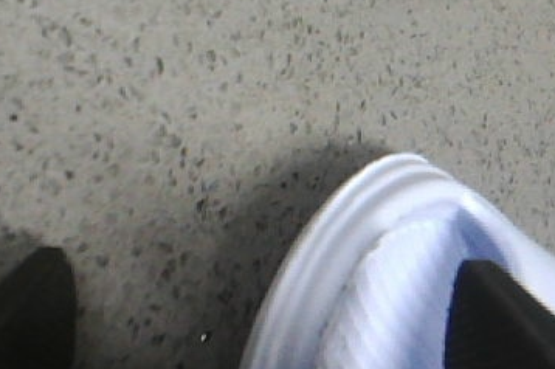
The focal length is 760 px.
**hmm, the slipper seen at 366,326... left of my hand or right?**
Right.

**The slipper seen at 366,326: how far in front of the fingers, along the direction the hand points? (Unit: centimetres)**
3 cm.

